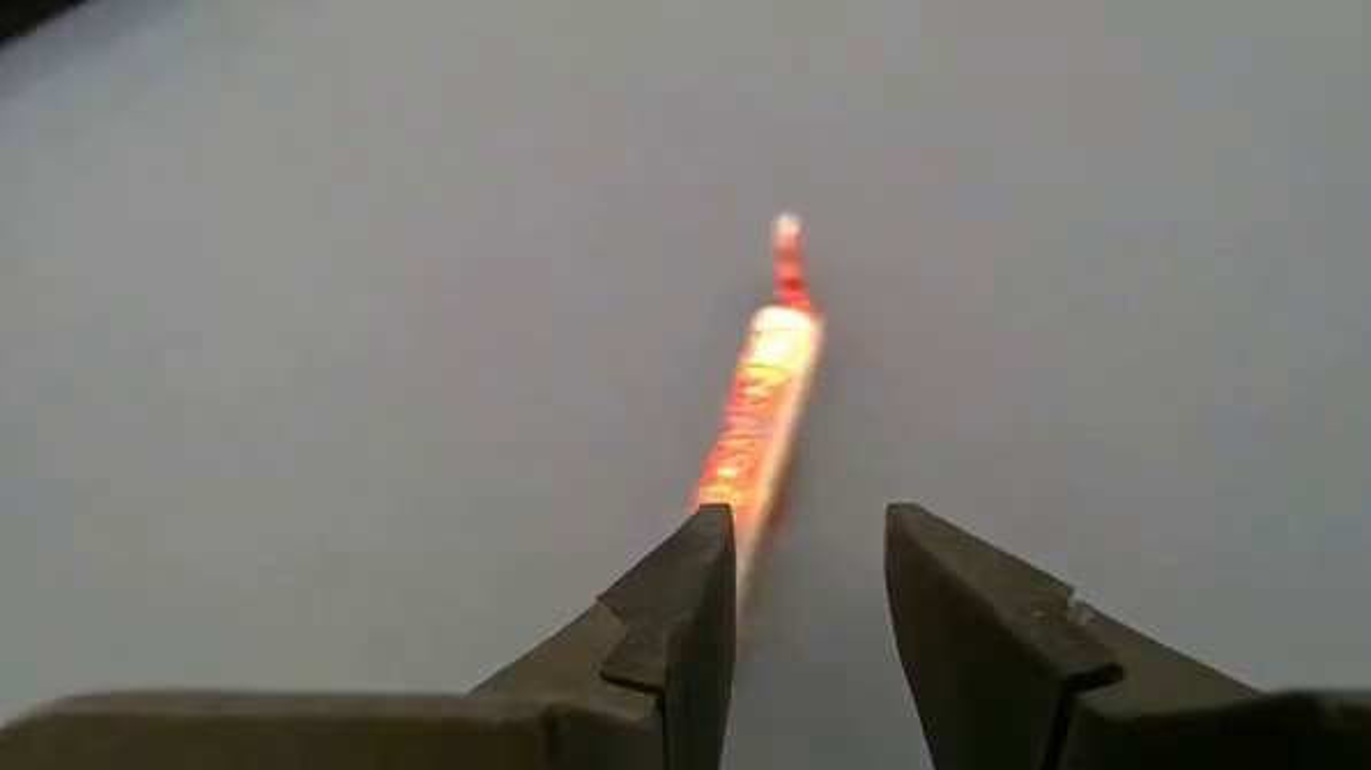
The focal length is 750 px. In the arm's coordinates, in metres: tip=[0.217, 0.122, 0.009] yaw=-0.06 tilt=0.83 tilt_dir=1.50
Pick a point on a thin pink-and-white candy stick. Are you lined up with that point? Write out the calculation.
Thin pink-and-white candy stick: at (762, 414)
Where the gripper would land if lowered straight down: (801, 587)
Offset right in the picture ≈ -0.007 m
Offset up in the picture ≈ 0.028 m
Picture right, in the arm's axes = (cos(yaw), sin(yaw)) = (cos(-0.06), sin(-0.06)) = (0.998, -0.060)
Picture up, in the arm's axes = (-sin(yaw), cos(yaw)) = (0.060, 0.998)
Move = offset right · picture right + offset up · picture up = -0.007 · (0.998, -0.060) + 0.028 · (0.060, 0.998) = (-0.005, 0.028) m
Target = tip + move = (0.217, 0.122) + (-0.005, 0.028) = (0.212, 0.150) m
Distance to move = √((-0.005)² + 0.028²) = 0.028 m
Lined up (within 0.02 m)? 0.028 ≥ 0.02, so no
